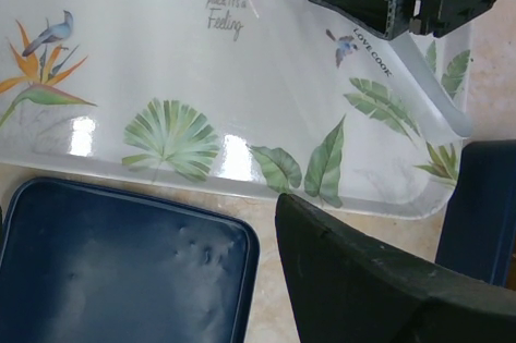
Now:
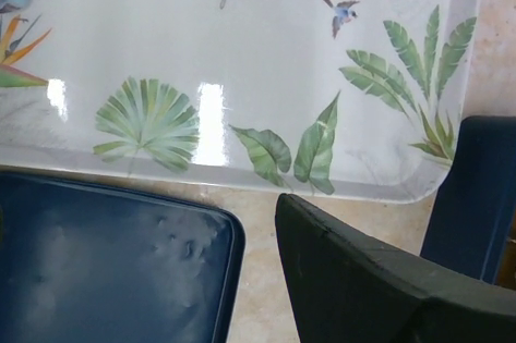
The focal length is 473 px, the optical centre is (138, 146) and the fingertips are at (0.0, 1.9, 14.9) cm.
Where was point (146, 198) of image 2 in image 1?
[169, 207]
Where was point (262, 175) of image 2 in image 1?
[274, 189]
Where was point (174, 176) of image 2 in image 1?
[193, 186]
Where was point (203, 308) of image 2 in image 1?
[221, 314]
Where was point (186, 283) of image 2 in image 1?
[204, 288]
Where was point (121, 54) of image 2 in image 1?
[147, 79]
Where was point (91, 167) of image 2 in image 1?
[119, 175]
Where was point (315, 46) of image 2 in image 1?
[320, 74]
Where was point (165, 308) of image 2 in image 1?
[184, 312]
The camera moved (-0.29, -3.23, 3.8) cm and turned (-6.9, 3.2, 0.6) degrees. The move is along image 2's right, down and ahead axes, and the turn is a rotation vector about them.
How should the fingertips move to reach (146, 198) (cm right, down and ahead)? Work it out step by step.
Match in image 1: (169, 207)
Lens distortion: small
Corrected for the turn = (169, 207) rotated by (6.9, -3.2, -0.6) degrees = (143, 149)
Shift in y = 149 - 198 = -49 px
Pixels from centre = 149 - 146 = 3 px
Depth = (focal length * move down - pixels from centre * move ahead) / shift = (473 * (-3.23) - 3 * 3.8) / (-49) = (-1527.79 - 11.4) / (-49) = -1539.19 / (-49) = 31.4 cm
Right of the camera = (x - centre x) * depth / focal length = (146 - 138) * 31.4 / 473 = 0.5 cm
Down from the camera = (y - centre y) * depth / focal length = (198 - 146) * 31.4 / 473 = 3.5 cm
From the fingertips = (right, down, depth) - fingertips = (0.5, 3.5, 31.4) - (0.0, 1.9, 14.9) = (0.5, 1.6, 16.5) cm
Between the fingers? no
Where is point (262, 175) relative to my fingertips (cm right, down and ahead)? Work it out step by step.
Match in image 1: (274, 189)
Lens distortion: small
Corrected for the turn = (274, 189) rotated by (6.9, -3.2, -0.6) degrees = (246, 130)
Shift in y = 130 - 175 = -45 px
Pixels from centre = 130 - 146 = -16 px
Depth = (focal length * move down - pixels from centre * move ahead) / shift = (473 * (-3.23) - (-16) * 3.8) / (-45) = (-1527.79 - (-60.8)) / (-45) = -1466.99 / (-45) = 32.6 cm
Right of the camera = (x - centre x) * depth / focal length = (262 - 138) * 32.6 / 473 = 8.5 cm
Down from the camera = (y - centre y) * depth / focal length = (175 - 146) * 32.6 / 473 = 2.0 cm
From the fingertips = (right, down, depth) - fingertips = (8.5, 2.0, 32.6) - (0.0, 1.9, 14.9) = (8.5, 0.1, 17.7) cm
Between the fingers? no
